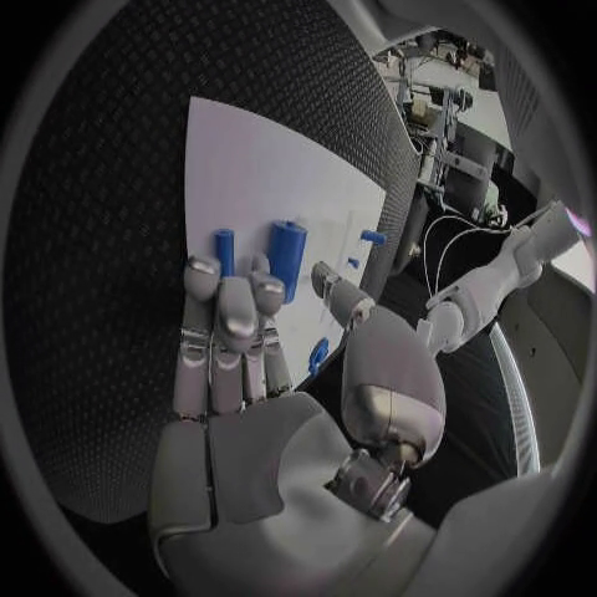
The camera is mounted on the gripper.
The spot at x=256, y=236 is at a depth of 14.5cm.
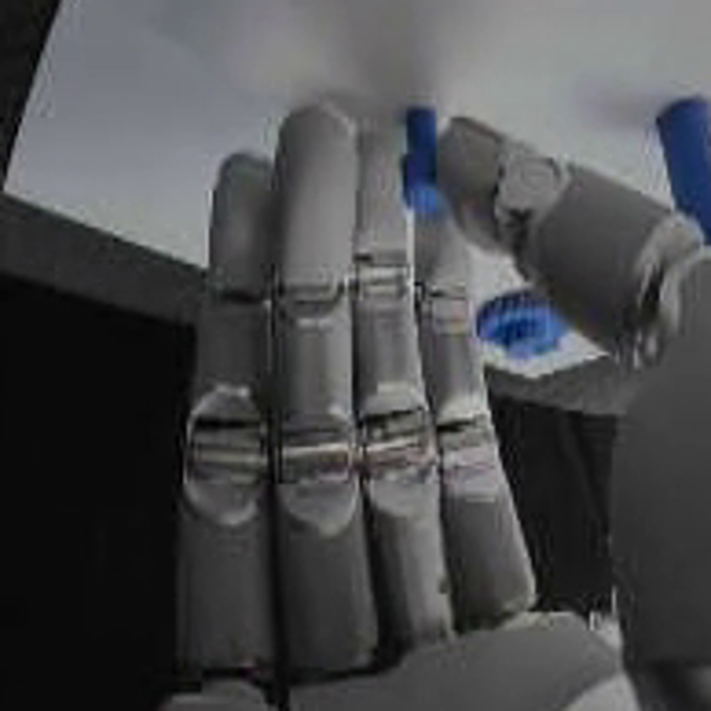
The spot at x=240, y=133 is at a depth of 15.4cm.
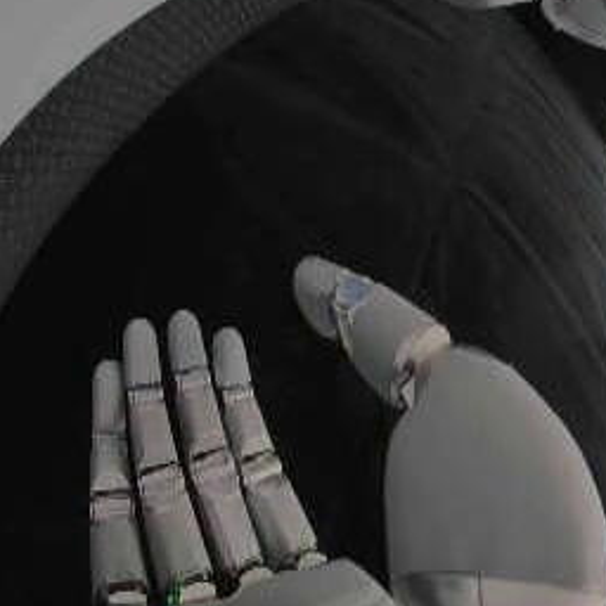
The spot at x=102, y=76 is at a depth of 16.7cm.
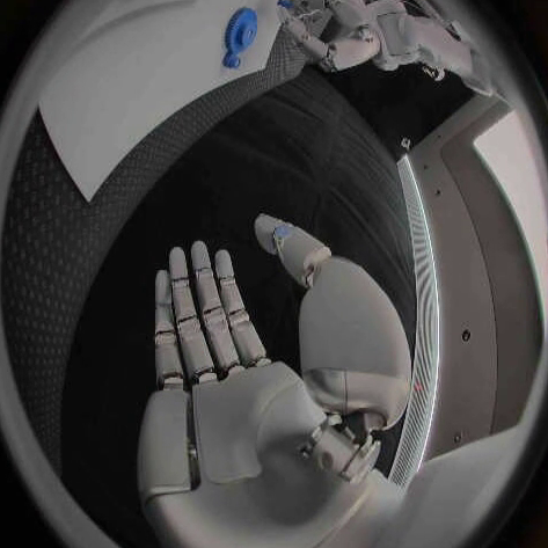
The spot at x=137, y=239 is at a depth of 17.3cm.
